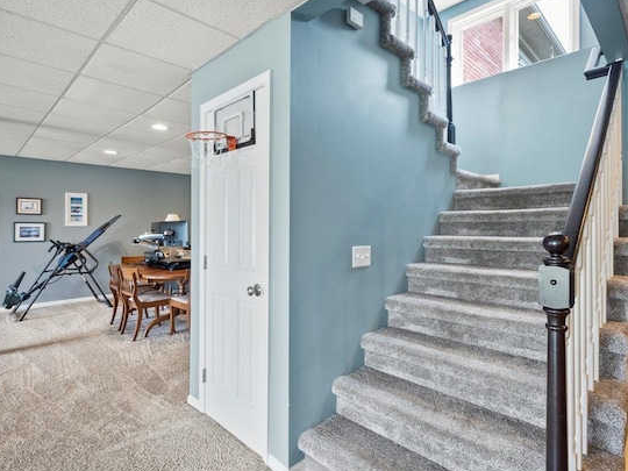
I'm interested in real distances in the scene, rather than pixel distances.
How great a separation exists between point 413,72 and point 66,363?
4148 mm

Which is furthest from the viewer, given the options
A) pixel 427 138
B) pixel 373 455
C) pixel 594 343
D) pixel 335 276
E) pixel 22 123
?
pixel 22 123

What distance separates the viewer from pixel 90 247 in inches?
262

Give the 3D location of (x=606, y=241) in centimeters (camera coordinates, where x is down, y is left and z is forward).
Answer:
(3, -148, 180)

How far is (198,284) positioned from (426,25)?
2815 mm

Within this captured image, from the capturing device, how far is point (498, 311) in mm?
2053

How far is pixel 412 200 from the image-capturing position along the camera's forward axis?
2.64 metres

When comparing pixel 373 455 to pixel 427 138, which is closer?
pixel 373 455

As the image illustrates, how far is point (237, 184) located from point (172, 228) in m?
4.55

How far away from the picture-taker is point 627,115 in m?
2.55

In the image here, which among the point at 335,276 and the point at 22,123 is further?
the point at 22,123

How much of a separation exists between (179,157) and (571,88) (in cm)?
523

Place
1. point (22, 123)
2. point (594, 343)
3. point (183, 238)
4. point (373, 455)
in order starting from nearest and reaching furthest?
point (594, 343)
point (373, 455)
point (22, 123)
point (183, 238)

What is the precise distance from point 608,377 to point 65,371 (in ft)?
13.4

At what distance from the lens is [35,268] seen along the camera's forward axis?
6.16m

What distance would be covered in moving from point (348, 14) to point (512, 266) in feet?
6.21

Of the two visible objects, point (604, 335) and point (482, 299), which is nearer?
point (604, 335)

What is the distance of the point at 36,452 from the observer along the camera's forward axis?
7.15ft

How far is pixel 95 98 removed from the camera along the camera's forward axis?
3148mm

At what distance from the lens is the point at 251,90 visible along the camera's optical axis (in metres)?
2.10

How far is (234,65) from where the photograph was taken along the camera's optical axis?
2.27 m

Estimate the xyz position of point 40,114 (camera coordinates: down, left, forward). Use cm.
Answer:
(-119, 269, 362)

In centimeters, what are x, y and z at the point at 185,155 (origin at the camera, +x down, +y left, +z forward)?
(-124, 198, 566)
